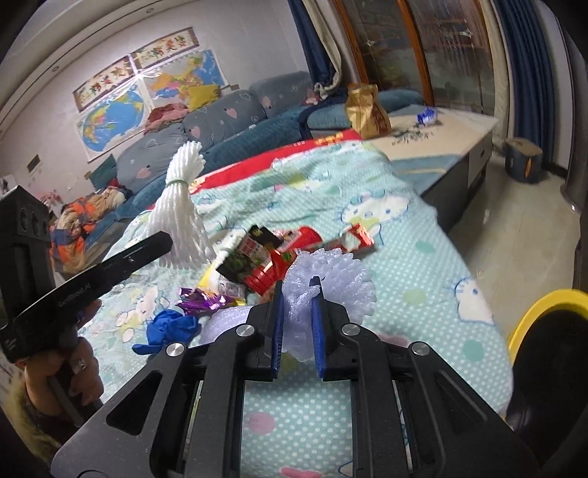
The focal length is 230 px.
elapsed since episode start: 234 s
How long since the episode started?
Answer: 234 s
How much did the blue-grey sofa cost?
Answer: Can't tell, a photo doesn't show what the sofa cost.
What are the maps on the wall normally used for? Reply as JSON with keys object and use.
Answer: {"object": "wall maps", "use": "looking up places and learning geography"}
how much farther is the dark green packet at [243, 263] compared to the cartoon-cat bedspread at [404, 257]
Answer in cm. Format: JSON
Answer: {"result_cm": 4.5}
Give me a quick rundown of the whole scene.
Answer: A living room seen from above a surface covered by a pale green cartoon-print cloth, with a pile of packets, wrappers and white stringy material on it. Black gripper parts fill the foreground and a hand holds a black device on the left. Behind are a blue-grey sofa with cushions, maps on the wall, and a window with dark blue curtains.
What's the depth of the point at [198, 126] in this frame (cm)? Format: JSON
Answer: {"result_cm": 222.9}
